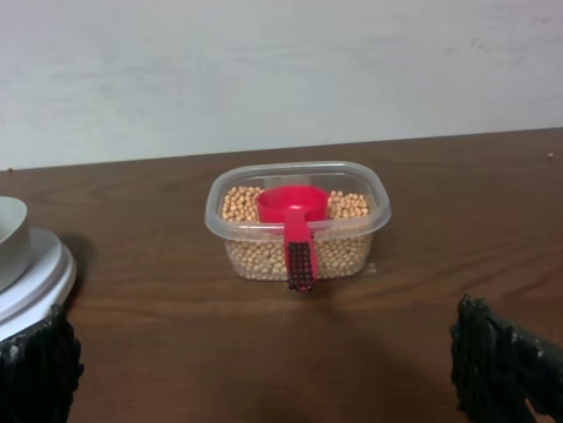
Please report the distance between the lens and the point at (x=553, y=114). A rough figure will do. Spell it out.
sixty-two centimetres
How far does the point at (x=55, y=343) lie from the point of view of this shot? A rough figure will do. Spell it out.
eight centimetres
How far apart, point to point, are the point at (x=162, y=304) and the point at (x=520, y=158)? A rough figure will do. Spell it out.
fifty-one centimetres
Tell me: the point at (x=365, y=395) or the point at (x=314, y=33), which is nearer the camera?
the point at (x=365, y=395)
Which lies at a shorter distance from the camera: the point at (x=520, y=158) or the point at (x=162, y=304)?
the point at (x=162, y=304)
Find the distance between the point at (x=110, y=59) and the camera. A rough figure will do. Spell it out.
fifty-two centimetres
